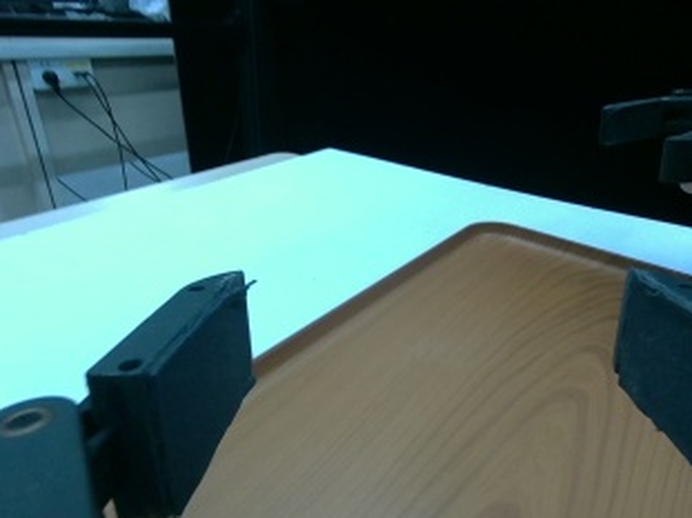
What's the extra depth of the surface at [76, 123] beyond the tray at [459, 419]? Tell me briefly.
Answer: Approximately 132.5 cm.
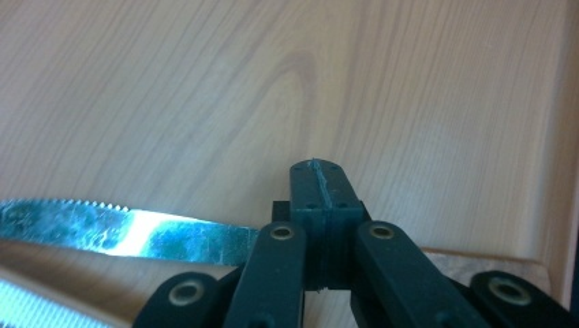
What's the extra depth of the surface at [239, 55] beyond the surface at [351, 271]? Tell me briefly.
Answer: Approximately 5.8 cm.
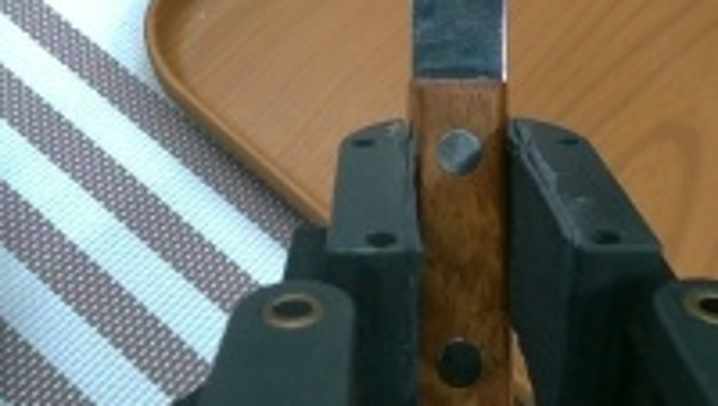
What's the extra depth of the surface at [19, 368] beyond the surface at [450, 185]? Tell me briefly.
Answer: Approximately 8.5 cm.
